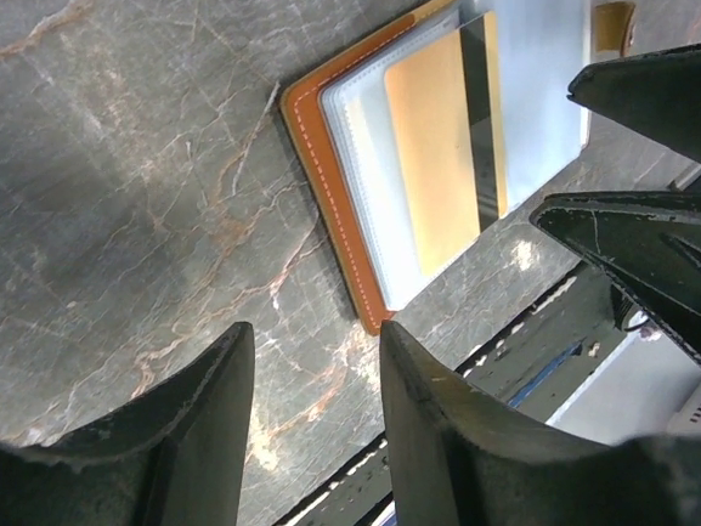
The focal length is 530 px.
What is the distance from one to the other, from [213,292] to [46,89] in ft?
0.238

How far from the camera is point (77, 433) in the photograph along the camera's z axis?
73 mm

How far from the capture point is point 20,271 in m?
0.122

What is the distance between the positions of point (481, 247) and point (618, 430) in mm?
389

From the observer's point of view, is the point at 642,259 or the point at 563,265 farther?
the point at 563,265

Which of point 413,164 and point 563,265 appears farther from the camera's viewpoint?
point 563,265

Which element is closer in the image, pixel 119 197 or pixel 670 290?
pixel 119 197

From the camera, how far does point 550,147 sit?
239mm

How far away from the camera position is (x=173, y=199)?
5.61 inches

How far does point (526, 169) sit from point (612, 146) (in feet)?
0.368

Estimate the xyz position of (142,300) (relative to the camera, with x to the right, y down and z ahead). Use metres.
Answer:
(-0.059, 0.011, 0.147)

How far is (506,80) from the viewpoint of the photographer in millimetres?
201

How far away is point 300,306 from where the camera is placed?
0.189 m

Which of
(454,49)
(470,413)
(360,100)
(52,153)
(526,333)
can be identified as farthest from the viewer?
(526,333)

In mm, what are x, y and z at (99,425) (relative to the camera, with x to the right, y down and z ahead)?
(-38, 24, 76)

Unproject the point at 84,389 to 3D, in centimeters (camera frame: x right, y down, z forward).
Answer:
(-7.5, 3.6, 14.4)

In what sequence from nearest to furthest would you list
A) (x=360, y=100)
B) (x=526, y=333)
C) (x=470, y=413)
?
(x=470, y=413) → (x=360, y=100) → (x=526, y=333)

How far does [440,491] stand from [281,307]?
4.62 inches

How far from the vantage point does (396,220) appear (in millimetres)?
189

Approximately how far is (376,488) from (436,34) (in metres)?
0.213

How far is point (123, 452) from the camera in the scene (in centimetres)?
6.1

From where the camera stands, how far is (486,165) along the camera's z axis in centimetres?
21.2
